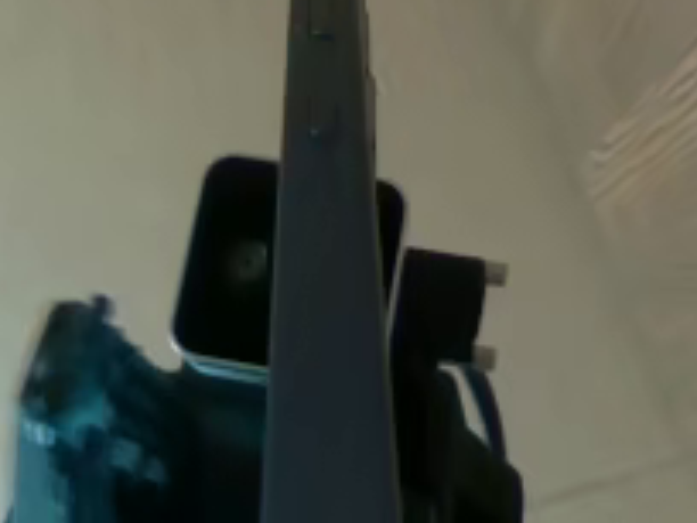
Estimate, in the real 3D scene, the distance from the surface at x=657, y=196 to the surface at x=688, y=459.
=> 274 millimetres
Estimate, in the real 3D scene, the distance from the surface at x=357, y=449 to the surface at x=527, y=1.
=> 724 millimetres
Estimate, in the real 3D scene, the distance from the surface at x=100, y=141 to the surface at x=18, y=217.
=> 84 millimetres
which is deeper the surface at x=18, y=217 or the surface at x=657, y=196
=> the surface at x=18, y=217
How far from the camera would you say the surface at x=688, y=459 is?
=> 811 millimetres
